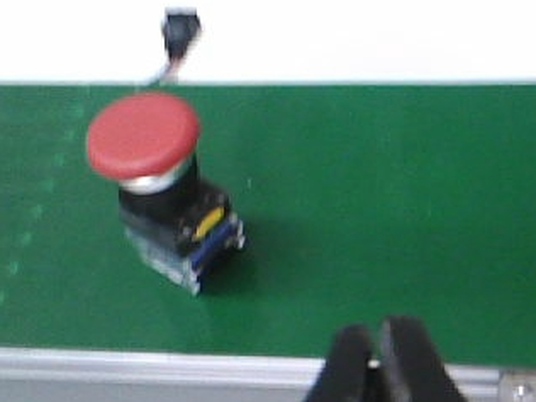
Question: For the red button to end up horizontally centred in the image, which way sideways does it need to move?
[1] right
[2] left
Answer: 1

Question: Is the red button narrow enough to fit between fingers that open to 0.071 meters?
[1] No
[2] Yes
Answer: 2

